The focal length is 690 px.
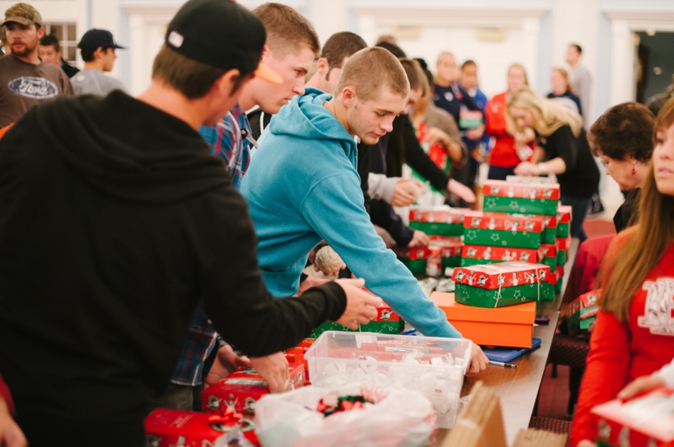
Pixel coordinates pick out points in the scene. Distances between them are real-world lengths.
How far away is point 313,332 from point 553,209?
1.48m

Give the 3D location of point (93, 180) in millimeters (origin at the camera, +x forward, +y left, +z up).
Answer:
(1205, 422, 75)

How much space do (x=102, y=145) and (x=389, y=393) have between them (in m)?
0.79

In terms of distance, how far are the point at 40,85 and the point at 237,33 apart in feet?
13.8

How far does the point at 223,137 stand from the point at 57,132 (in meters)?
0.57

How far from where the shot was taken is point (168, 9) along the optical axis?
1186 centimetres

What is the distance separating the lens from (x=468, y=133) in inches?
349

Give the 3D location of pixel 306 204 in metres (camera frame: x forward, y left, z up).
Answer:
(2.01, 0.09, 0.06)

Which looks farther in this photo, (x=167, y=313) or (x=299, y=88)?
(x=299, y=88)

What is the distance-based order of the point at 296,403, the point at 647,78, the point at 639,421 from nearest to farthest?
the point at 639,421 < the point at 296,403 < the point at 647,78

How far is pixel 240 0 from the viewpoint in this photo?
11.9 meters

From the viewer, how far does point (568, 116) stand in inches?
192

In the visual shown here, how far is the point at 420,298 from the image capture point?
1945mm

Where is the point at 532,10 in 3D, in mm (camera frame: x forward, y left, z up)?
(11115, -3134, 3404)

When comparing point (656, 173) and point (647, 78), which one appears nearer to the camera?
point (656, 173)

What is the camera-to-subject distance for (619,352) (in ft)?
5.55

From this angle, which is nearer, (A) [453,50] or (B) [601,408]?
(B) [601,408]

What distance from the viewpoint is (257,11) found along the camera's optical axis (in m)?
2.39

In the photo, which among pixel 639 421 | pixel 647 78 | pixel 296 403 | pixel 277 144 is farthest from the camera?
pixel 647 78

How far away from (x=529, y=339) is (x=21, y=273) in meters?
1.65

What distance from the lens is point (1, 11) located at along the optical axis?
11173 mm

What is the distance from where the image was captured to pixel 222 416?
161cm

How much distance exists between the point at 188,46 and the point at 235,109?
806 millimetres
